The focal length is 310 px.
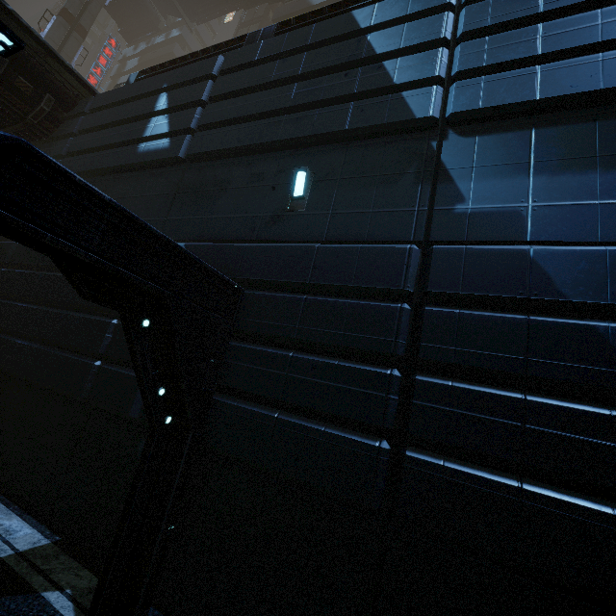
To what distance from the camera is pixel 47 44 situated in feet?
32.3

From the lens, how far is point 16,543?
16.9ft

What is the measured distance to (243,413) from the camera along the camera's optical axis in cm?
474

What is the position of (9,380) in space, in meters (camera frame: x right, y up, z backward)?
(-7.50, -1.82, -7.73)

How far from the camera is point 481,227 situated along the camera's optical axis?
14.8 ft

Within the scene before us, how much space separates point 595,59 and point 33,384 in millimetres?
12320

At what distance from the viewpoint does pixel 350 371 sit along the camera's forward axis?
14.2 ft

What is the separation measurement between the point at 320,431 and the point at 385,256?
272cm

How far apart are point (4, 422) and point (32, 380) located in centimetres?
130

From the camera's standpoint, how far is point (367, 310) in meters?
4.53

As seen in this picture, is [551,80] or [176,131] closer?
[551,80]

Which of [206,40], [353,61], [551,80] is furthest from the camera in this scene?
[206,40]

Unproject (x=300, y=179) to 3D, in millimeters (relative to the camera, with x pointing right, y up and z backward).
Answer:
(-141, 2503, -6000)

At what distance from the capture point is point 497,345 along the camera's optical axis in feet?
12.3

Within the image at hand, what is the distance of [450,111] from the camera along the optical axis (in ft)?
16.8

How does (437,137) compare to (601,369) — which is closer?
(601,369)

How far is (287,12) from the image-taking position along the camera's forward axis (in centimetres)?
2622

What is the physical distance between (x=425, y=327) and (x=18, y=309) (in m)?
10.2

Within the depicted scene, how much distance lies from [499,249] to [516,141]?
2012mm

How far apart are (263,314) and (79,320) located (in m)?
4.89

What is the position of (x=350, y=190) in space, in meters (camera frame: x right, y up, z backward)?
(0.78, 2.16, -5.63)

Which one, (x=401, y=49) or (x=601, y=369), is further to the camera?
(x=401, y=49)

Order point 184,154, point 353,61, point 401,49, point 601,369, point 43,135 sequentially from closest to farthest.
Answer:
point 601,369 → point 401,49 → point 353,61 → point 184,154 → point 43,135
